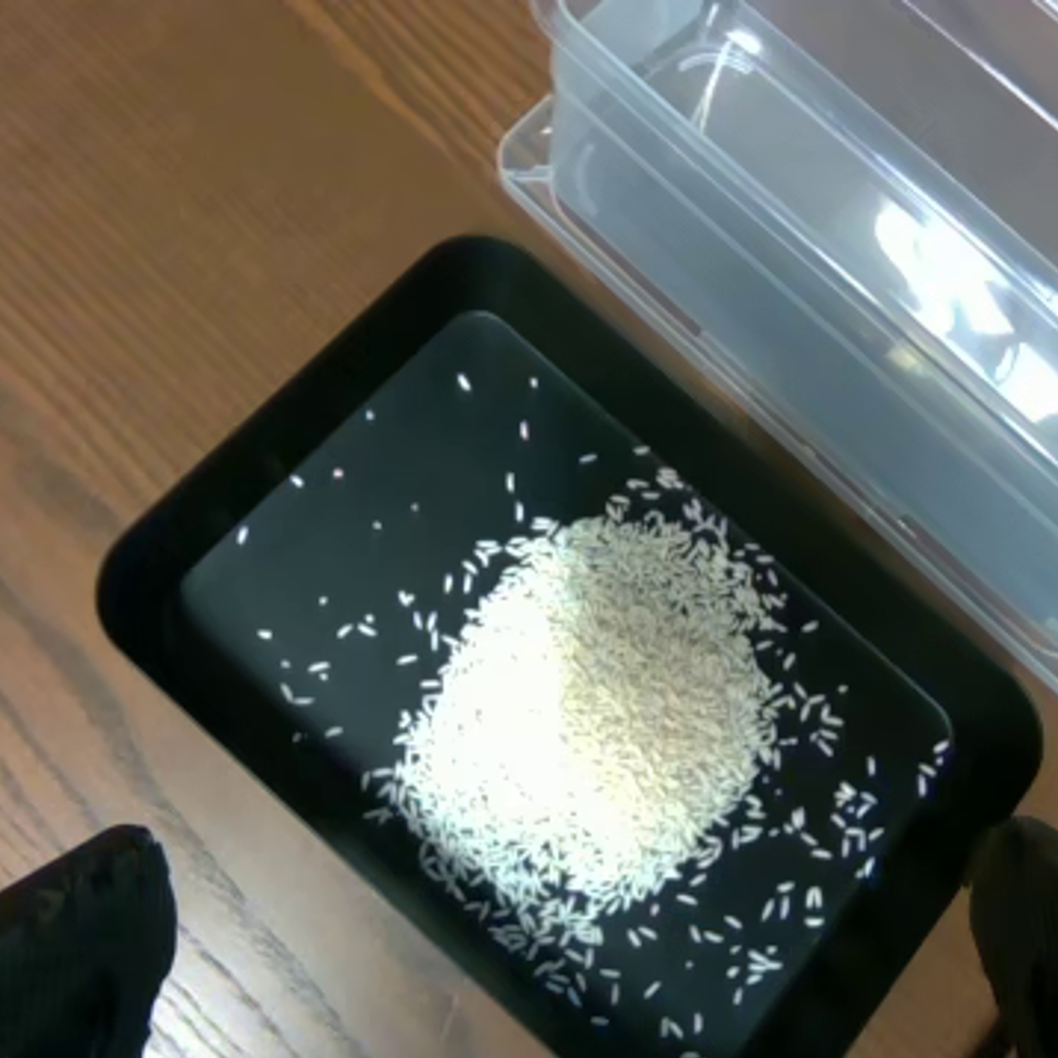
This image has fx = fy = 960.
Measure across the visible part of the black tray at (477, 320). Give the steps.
True span ≈ 28.6 cm
Opposite edges: (274, 399), (897, 971)
Span in pixels = sqrt((897 - 274)^2 + (971 - 399)^2) = 846 px
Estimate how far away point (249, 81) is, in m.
0.382
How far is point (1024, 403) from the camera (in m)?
0.387
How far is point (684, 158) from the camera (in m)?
0.289
